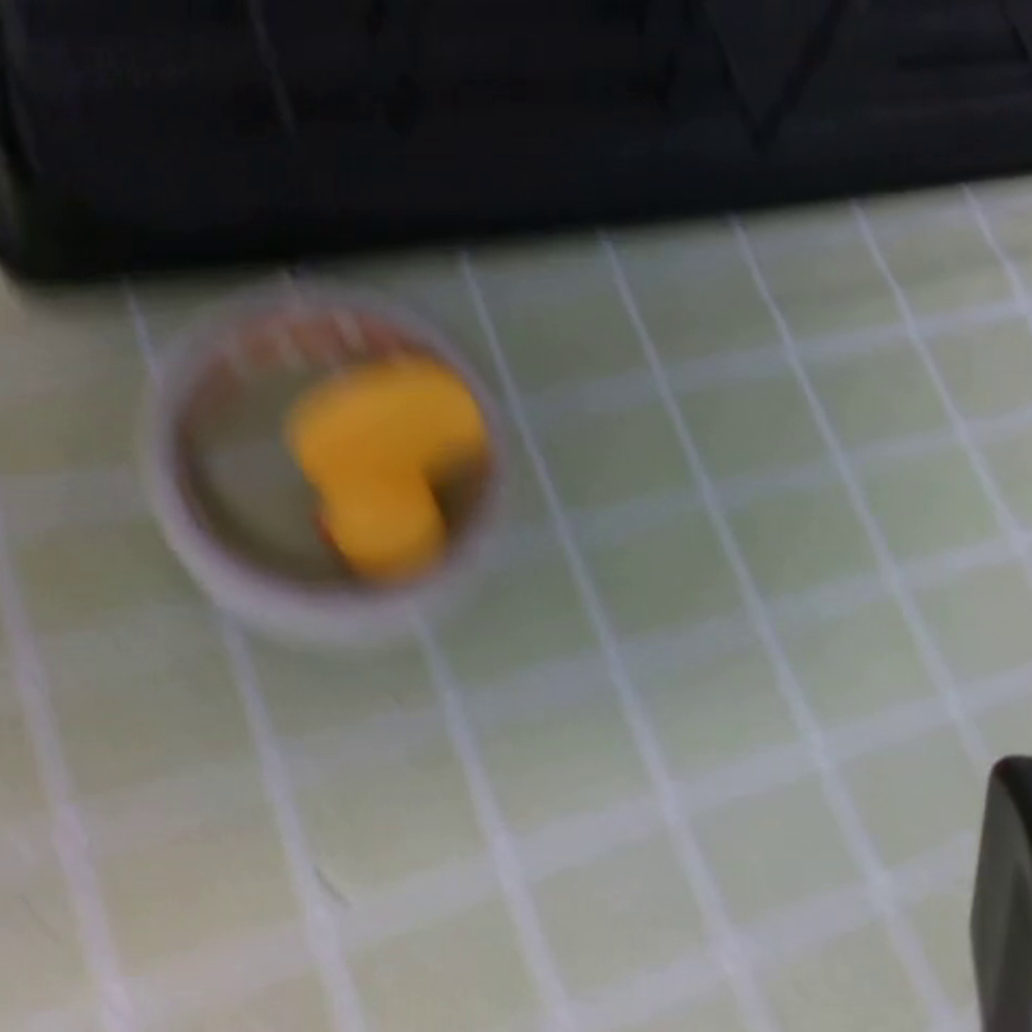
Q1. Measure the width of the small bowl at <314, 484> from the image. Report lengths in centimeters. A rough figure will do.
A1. approximately 10 centimeters

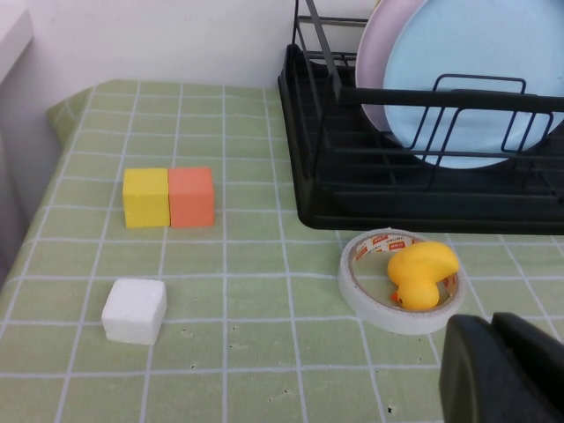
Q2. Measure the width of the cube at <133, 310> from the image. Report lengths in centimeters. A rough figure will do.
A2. approximately 4 centimeters

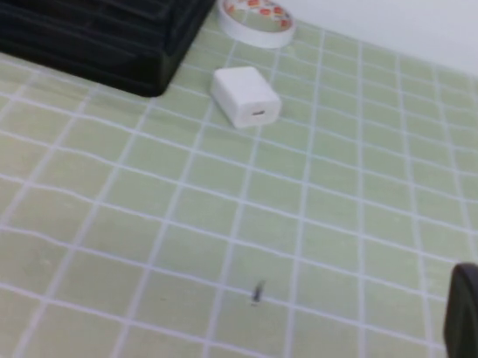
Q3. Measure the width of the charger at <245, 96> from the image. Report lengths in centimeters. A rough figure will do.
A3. approximately 5 centimeters

